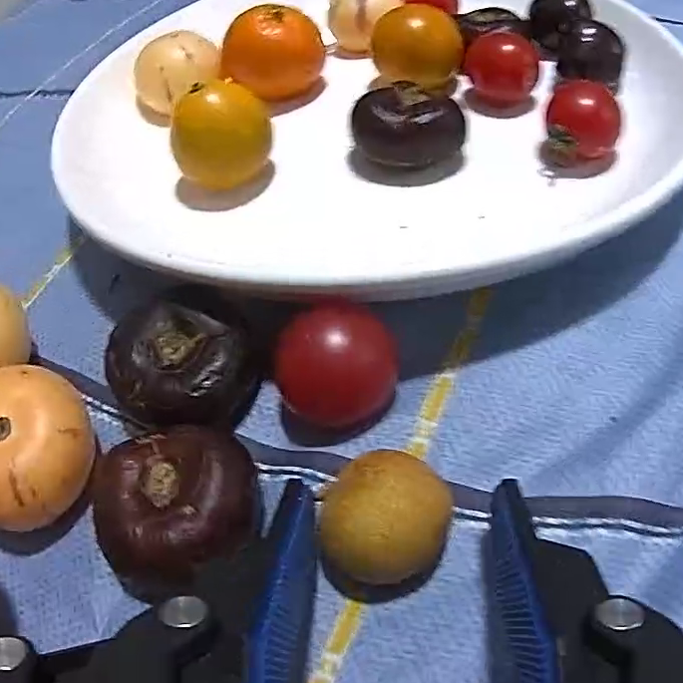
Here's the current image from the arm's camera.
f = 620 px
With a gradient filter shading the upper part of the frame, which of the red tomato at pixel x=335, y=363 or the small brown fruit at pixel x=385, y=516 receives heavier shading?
the red tomato
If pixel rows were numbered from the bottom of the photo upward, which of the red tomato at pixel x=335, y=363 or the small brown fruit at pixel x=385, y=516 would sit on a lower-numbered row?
the small brown fruit
